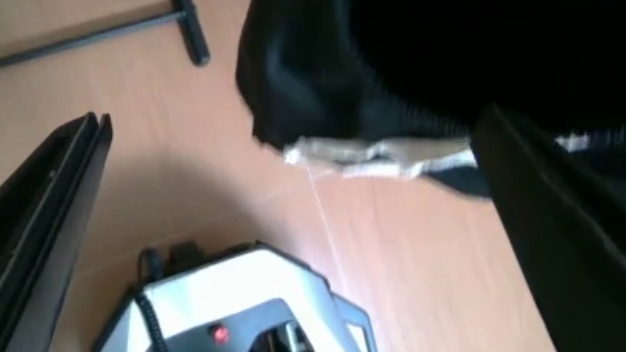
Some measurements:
(1) please estimate depth for point (202, 51)
In m, please.
Solution: 1.116 meters
(2) What's the distance to point (17, 74) from the camera position in m?
Solution: 0.975 meters
(3) Give the depth of point (134, 268) relative to the camera. In m, please.
Solution: 1.072 meters
(4) Find the depth of point (283, 306). In m, please.
Solution: 0.950 meters
